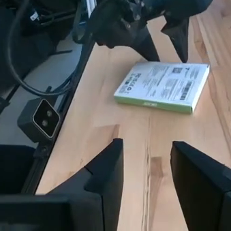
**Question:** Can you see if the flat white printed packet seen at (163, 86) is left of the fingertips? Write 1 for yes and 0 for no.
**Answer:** 0

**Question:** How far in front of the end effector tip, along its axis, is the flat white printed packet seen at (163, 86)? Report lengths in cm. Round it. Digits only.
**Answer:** 20

